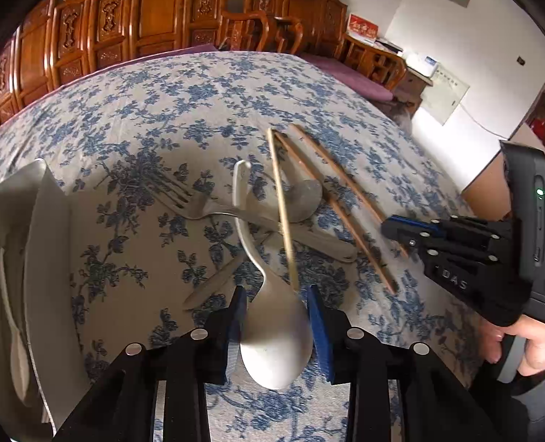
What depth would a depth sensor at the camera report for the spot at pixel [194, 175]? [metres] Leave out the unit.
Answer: 0.189
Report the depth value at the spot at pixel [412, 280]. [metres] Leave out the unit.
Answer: 0.172
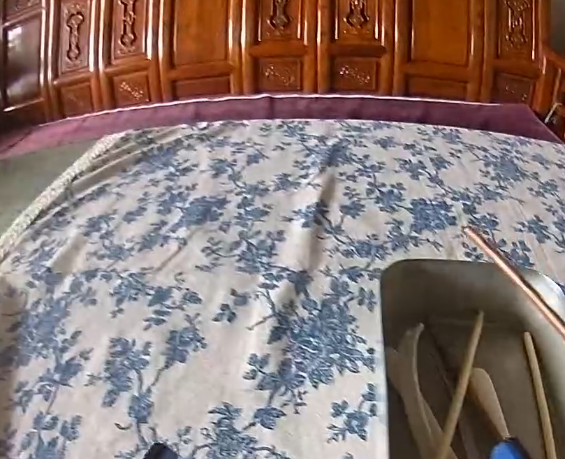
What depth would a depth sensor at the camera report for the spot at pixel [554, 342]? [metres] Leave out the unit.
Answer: 0.227
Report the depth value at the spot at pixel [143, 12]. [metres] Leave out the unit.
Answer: 1.228
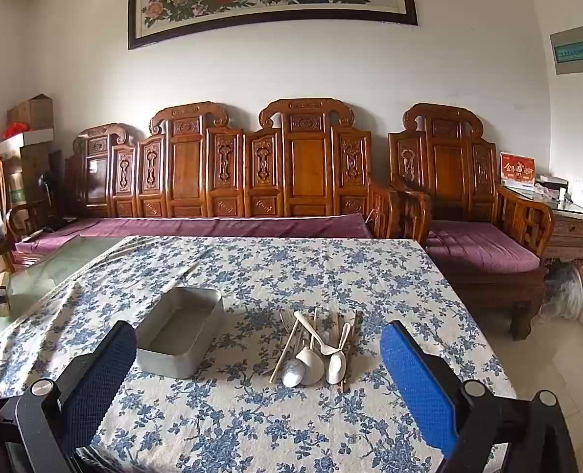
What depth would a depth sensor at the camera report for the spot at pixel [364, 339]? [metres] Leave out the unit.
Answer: 0.525
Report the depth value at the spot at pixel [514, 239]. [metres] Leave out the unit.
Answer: 1.262
